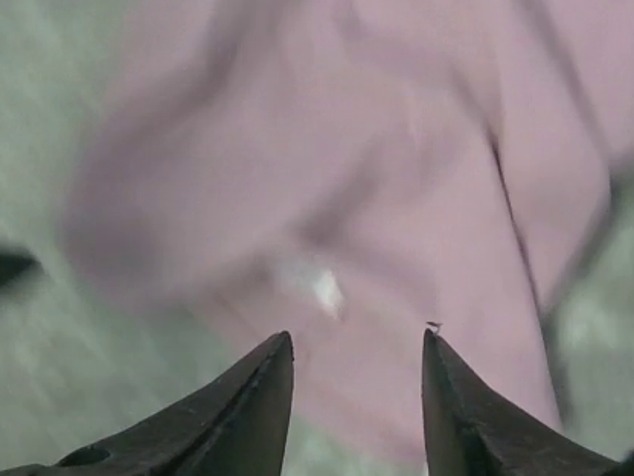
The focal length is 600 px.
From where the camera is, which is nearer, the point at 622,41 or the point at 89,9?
the point at 622,41

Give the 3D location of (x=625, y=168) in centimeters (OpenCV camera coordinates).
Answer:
(13.4, -3.0, 25.0)

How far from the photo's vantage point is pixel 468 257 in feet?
0.919

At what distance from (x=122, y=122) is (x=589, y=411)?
294mm

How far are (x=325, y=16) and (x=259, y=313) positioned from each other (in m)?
0.157

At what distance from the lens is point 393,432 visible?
299mm

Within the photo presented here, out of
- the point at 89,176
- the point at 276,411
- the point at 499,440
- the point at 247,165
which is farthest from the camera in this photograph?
the point at 89,176

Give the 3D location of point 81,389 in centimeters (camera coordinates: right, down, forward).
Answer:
(-14.7, 9.5, 38.4)

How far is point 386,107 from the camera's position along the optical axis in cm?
29.5

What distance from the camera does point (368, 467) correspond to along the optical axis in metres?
0.305

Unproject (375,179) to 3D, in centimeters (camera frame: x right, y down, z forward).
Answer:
(2.9, -2.9, 29.8)

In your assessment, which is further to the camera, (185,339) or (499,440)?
(185,339)

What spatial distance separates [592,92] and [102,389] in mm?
321

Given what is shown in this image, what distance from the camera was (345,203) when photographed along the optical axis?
30.5cm

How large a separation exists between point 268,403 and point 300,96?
22.1 cm

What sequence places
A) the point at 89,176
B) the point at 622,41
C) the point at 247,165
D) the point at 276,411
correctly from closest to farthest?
the point at 276,411
the point at 622,41
the point at 247,165
the point at 89,176

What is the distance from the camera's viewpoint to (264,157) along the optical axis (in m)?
0.324

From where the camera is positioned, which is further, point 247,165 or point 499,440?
point 247,165

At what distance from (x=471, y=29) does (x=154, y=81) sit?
17.8cm

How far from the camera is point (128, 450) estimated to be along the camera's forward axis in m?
0.080

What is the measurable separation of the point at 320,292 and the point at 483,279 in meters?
0.085

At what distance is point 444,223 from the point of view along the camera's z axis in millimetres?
284

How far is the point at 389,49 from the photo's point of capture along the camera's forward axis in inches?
11.53
